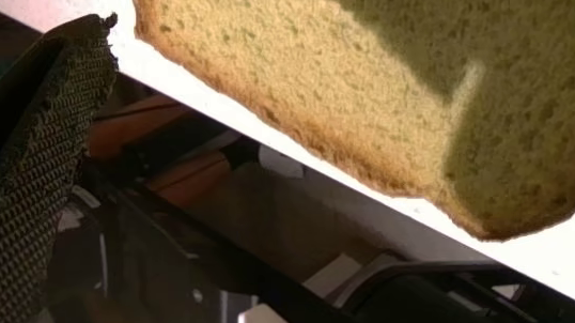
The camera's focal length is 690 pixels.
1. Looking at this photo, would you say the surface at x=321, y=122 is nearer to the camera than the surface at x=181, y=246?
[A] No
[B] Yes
B
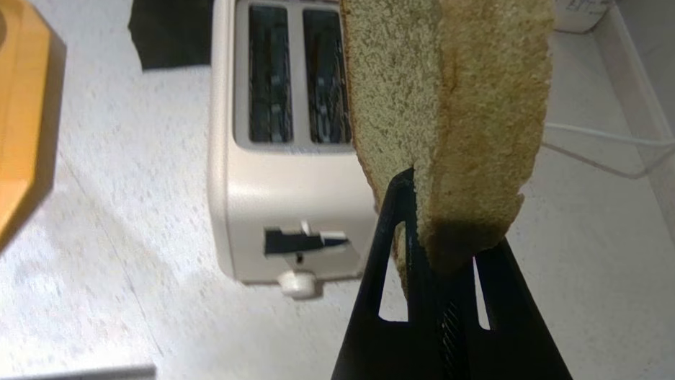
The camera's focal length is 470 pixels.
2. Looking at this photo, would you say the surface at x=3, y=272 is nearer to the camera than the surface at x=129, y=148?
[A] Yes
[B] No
A
